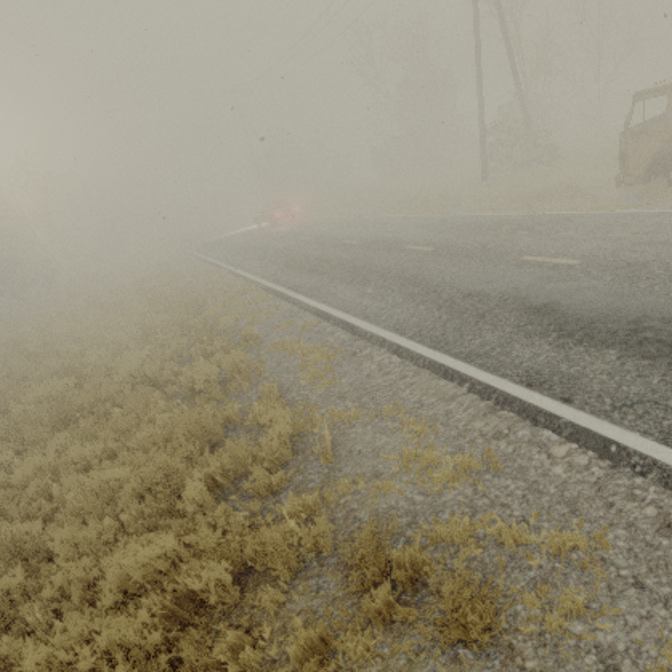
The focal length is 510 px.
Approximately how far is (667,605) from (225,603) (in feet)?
11.5

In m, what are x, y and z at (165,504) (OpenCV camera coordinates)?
(-1.99, 2.00, 6.03)

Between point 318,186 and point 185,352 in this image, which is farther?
point 318,186

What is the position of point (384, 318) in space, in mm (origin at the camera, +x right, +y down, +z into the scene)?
(944, -307, 9867)

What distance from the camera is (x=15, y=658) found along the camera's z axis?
4199 millimetres

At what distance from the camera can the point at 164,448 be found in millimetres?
7340

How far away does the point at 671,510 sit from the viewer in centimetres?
375

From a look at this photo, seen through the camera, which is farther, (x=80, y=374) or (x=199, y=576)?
(x=80, y=374)

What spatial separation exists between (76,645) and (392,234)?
50.5ft

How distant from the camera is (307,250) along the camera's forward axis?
2003 cm

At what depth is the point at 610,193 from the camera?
50.1 ft

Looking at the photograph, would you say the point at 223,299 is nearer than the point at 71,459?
No

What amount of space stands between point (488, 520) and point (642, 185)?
12.7 meters

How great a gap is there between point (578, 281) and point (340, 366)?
164 inches

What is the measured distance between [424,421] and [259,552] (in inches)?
100

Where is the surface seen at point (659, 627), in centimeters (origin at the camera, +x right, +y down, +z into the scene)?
(204, 184, 297)

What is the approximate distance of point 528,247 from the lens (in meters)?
11.1

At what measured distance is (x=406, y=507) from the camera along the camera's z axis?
4.80 m

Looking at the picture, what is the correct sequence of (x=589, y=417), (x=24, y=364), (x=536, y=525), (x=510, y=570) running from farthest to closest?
(x=24, y=364) → (x=589, y=417) → (x=536, y=525) → (x=510, y=570)

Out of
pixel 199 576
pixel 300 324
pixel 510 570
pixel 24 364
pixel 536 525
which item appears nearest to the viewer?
pixel 510 570
